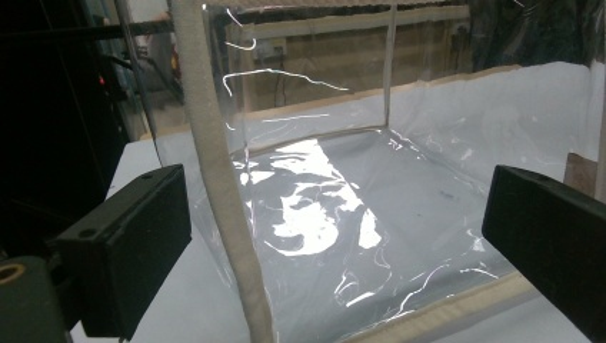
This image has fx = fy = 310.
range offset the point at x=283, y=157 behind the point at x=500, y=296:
16.7 centimeters
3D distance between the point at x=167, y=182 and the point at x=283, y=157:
24.2 centimeters
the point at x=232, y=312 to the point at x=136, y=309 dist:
12.6 centimeters
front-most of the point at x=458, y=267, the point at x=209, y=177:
the point at x=209, y=177
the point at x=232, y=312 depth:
18.4 centimeters
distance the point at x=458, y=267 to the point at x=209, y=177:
16.0 centimeters
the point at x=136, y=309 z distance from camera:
6.9 centimeters
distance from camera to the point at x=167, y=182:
8.5 centimeters
